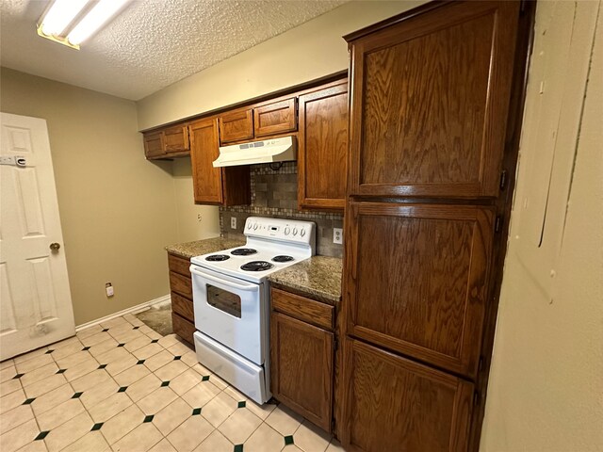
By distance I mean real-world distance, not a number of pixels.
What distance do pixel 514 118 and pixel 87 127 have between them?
340cm

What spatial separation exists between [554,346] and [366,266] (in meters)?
0.68

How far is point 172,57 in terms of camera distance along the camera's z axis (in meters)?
1.87

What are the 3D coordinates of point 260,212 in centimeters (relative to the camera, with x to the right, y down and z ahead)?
(-39, -13, 235)

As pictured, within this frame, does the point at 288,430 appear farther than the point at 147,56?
No

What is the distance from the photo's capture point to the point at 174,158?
122 inches

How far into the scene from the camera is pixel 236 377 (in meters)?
1.74

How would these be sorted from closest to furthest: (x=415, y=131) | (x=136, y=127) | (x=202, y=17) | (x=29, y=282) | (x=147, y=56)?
1. (x=415, y=131)
2. (x=202, y=17)
3. (x=147, y=56)
4. (x=29, y=282)
5. (x=136, y=127)

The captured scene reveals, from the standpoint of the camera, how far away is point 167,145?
2.59 m

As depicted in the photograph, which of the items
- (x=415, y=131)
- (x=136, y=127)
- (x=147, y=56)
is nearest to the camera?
(x=415, y=131)

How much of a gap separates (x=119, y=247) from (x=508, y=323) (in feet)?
11.3

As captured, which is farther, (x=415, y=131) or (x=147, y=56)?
(x=147, y=56)

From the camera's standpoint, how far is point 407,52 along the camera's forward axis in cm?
93

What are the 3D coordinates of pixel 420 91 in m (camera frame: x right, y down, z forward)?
(0.45, -0.51, 0.92)

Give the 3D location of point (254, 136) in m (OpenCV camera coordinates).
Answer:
(-0.35, -0.68, 1.86)

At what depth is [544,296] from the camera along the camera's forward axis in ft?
1.77

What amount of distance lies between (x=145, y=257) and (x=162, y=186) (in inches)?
35.7

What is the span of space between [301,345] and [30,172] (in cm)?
276

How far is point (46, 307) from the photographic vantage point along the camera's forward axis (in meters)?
2.32

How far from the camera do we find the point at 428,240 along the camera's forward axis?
0.97 meters

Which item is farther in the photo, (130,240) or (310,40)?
(130,240)

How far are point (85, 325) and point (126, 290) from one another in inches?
18.8

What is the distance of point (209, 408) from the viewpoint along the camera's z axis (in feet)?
5.52
